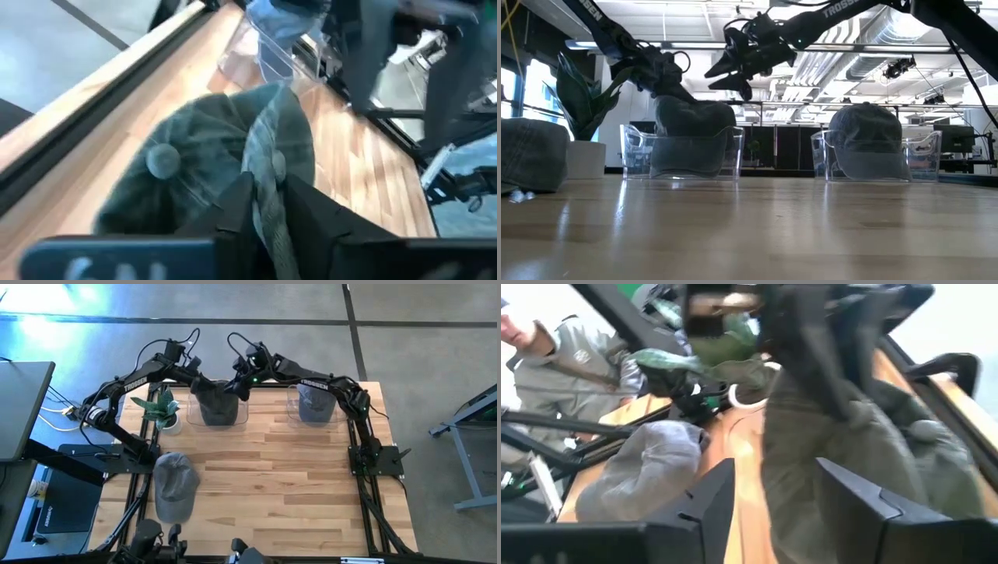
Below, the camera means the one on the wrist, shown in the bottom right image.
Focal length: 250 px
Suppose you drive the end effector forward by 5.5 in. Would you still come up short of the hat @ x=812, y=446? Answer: no
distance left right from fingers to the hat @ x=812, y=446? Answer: right by 1.3 in
